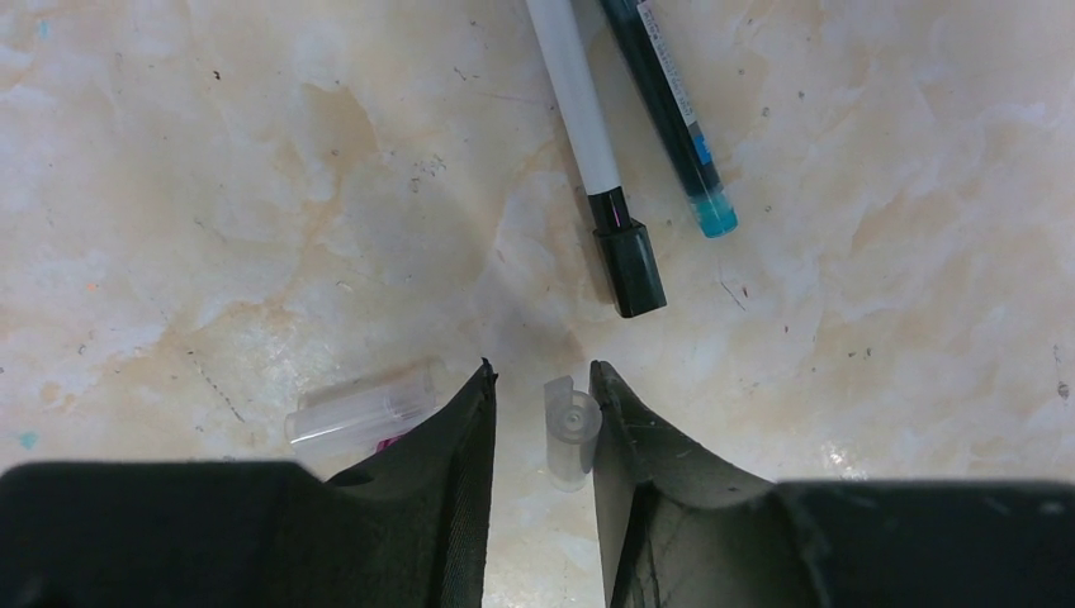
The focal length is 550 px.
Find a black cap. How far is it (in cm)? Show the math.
Location: (625, 246)
Edge pixels: (620, 231), (645, 312)
Size in the image = √((645 − 620)² + (312 − 231)²) = 85 px
Actual size ≈ 2.2 cm
Depth = focal length × actual size ÷ size in the image = 550 × 2.2 ÷ 85 = 14.2 cm
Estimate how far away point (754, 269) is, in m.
0.157
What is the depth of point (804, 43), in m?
0.138
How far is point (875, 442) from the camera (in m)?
0.181
